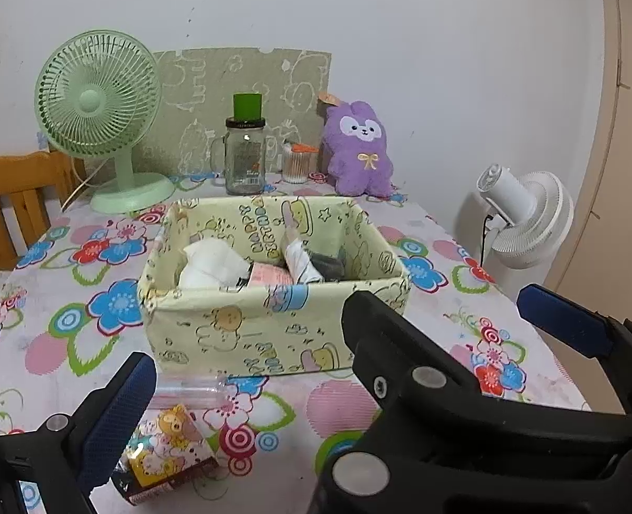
Looking at the patterned board at x=239, y=83 and the fabric basket at x=270, y=334, what sits nearer the lens is the fabric basket.
The estimated depth of the purple plush toy at x=359, y=151 from the camera is 60.3 centimetres.
The camera is separated from the white fan at x=527, y=219 by 70.0 centimetres.
Judging by eye, the white folded cloth at x=213, y=263 is 28.9 centimetres from the camera.
In camera coordinates, point x=272, y=432 has a depth of 21.5 centimetres.
Looking through the camera, the green desk fan at x=103, y=120 is about 36.9 centimetres away.
